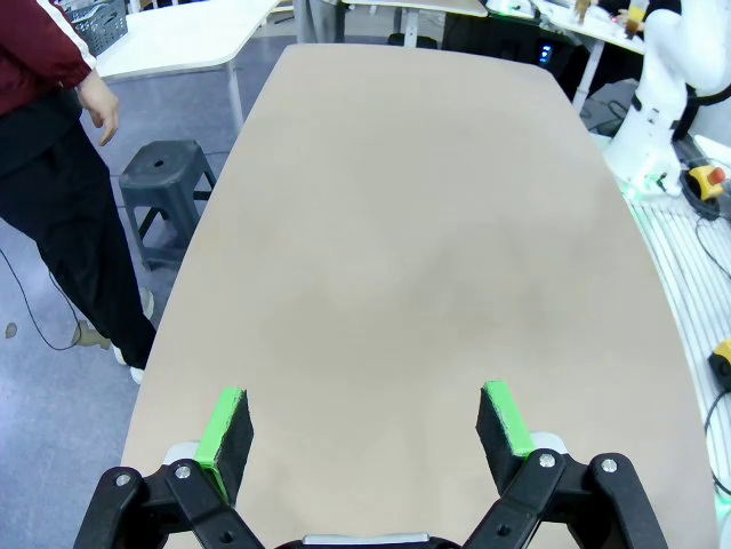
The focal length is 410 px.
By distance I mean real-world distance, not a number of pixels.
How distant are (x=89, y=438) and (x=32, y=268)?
3.135 ft

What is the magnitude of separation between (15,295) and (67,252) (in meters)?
1.151

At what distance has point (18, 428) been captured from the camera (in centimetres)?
108.2

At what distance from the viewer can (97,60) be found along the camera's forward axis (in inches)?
33.78

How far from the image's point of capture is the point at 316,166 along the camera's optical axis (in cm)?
54.7

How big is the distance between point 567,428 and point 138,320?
1100mm

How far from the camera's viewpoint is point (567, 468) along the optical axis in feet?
0.297

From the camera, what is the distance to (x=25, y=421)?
1.102 metres

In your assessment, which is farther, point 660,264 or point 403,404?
point 660,264

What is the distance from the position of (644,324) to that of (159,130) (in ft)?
8.133

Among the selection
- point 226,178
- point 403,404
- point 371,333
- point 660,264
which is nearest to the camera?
point 403,404

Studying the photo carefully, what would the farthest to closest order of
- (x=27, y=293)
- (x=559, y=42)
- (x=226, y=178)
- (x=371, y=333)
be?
(x=559, y=42)
(x=27, y=293)
(x=226, y=178)
(x=371, y=333)

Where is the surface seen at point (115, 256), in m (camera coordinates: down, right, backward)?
(-0.061, -0.601, -0.885)

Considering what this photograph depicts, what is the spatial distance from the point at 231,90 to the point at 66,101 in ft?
1.908

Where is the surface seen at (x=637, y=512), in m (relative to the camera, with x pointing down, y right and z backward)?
(0.051, 0.060, -0.067)

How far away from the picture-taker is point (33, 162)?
1.875ft

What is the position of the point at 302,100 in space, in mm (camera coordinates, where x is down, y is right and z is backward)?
(-310, -105, -657)

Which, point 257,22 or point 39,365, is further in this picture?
point 39,365

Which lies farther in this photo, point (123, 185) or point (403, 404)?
point (123, 185)

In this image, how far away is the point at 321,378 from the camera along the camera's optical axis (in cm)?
36.9

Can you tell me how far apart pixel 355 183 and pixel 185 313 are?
0.876 ft

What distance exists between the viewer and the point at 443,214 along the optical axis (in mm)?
498

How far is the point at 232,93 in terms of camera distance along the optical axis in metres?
1.101
